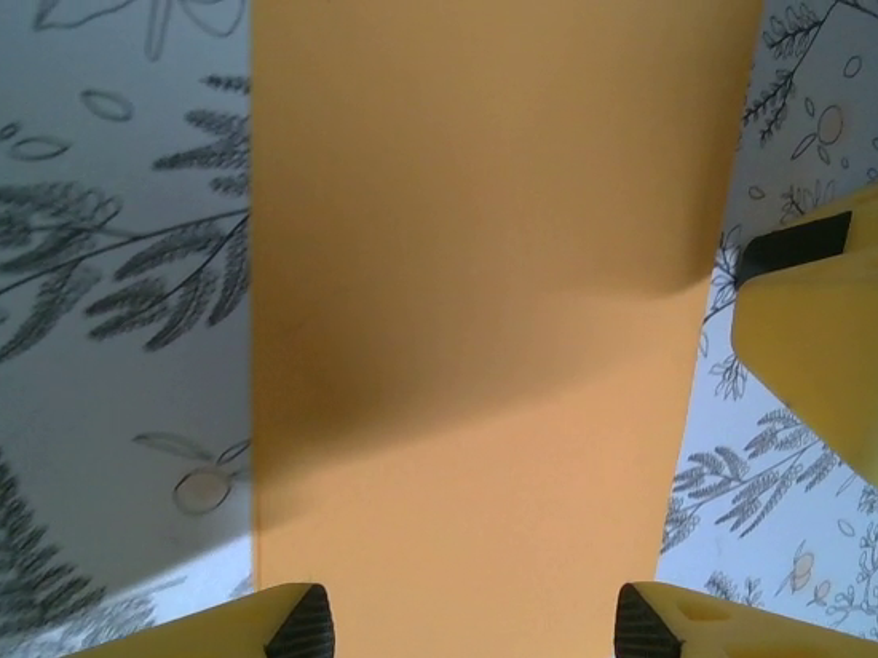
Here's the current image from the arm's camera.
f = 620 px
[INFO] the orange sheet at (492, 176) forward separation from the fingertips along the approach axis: 4.7 cm
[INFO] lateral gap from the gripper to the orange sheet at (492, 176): 0.3 cm right
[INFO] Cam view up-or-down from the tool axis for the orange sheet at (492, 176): Up
